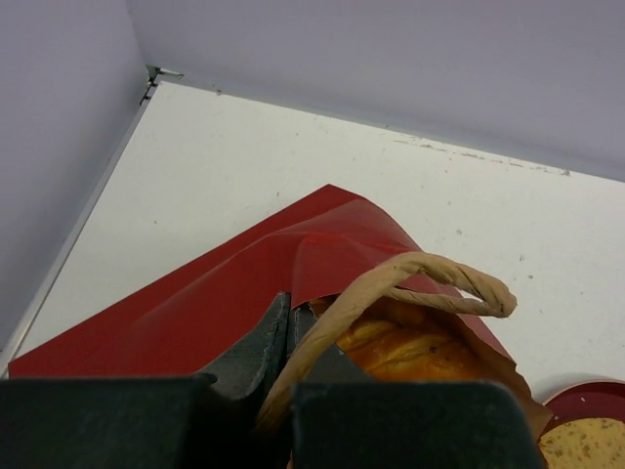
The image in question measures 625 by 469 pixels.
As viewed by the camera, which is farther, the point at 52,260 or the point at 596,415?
the point at 52,260

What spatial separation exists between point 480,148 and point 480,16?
206 mm

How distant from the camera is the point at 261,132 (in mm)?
561

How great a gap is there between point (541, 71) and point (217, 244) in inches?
19.09

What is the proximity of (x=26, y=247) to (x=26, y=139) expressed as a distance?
0.118 meters

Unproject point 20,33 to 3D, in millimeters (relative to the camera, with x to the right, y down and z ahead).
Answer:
(-286, -195, 362)

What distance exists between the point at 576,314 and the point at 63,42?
2.278 ft

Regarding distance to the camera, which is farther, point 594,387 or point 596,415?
point 594,387

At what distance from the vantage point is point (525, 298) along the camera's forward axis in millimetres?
485

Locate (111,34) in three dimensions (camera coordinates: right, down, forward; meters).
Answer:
(-0.276, -0.270, 0.502)

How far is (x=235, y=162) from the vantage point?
53.0 centimetres

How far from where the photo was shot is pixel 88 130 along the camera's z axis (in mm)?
492

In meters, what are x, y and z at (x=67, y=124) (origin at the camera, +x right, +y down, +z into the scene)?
(-0.301, -0.136, 0.452)

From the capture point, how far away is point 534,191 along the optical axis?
22.63 inches

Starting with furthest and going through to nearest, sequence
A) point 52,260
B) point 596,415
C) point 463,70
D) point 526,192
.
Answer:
point 526,192, point 463,70, point 52,260, point 596,415

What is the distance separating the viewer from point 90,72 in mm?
474

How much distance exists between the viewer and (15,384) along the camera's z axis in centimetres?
3.3

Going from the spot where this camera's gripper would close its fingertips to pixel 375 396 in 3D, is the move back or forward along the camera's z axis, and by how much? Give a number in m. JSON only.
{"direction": "back", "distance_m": 0.109}

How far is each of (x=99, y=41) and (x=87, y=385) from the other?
575 millimetres

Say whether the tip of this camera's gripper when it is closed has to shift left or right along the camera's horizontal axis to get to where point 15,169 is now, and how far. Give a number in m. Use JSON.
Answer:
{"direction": "left", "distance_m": 0.306}

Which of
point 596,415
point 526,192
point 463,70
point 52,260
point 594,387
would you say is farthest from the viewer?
point 526,192

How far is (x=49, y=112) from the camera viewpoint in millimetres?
420

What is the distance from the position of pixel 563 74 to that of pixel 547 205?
18.1 centimetres

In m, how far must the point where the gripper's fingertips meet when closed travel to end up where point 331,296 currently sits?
0.025

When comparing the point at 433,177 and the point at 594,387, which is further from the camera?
the point at 433,177

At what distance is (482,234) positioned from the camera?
525 millimetres

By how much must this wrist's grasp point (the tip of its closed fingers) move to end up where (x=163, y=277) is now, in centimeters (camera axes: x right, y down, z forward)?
(-15.9, 1.9, 26.0)
